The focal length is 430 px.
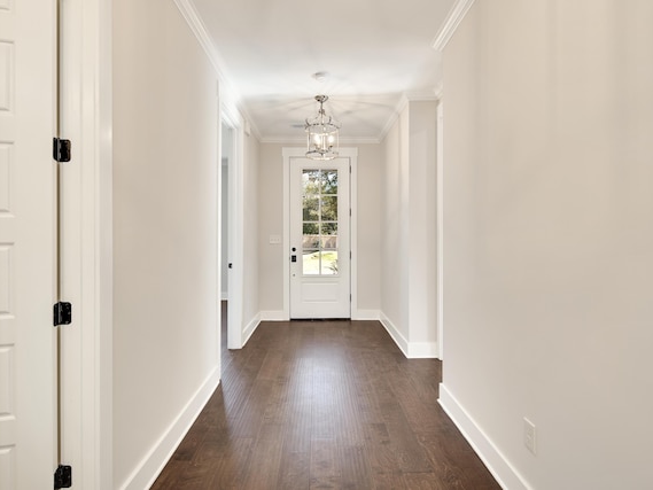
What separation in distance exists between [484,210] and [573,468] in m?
1.29

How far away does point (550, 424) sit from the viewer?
166 cm

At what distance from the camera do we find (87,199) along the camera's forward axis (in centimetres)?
156

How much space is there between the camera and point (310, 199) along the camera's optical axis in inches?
245

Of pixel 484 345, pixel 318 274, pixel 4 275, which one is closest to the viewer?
pixel 4 275

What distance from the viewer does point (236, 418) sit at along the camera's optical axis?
2867 mm

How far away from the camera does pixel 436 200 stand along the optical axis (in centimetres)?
429

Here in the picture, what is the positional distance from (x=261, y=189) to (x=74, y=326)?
15.6 ft

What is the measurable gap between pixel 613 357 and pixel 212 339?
2.79 m

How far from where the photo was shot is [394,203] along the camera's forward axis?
5156 mm

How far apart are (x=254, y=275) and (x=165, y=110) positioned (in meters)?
3.52

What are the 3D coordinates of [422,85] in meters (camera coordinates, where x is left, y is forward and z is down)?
(-0.92, 4.08, -1.52)

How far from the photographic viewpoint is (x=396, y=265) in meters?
5.05

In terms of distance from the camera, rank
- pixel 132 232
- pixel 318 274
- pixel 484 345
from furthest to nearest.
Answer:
pixel 318 274, pixel 484 345, pixel 132 232

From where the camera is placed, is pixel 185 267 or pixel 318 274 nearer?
pixel 185 267

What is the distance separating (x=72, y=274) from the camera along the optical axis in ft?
5.10

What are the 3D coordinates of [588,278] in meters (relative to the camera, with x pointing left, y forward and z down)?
(-0.87, 1.42, 0.11)

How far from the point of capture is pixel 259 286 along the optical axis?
20.2ft

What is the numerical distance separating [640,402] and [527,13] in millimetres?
1573

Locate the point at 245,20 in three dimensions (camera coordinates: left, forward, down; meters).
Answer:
(0.54, 2.85, -1.50)

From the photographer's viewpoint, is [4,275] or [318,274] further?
[318,274]

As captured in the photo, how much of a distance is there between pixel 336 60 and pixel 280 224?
304cm

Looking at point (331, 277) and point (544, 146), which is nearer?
point (544, 146)
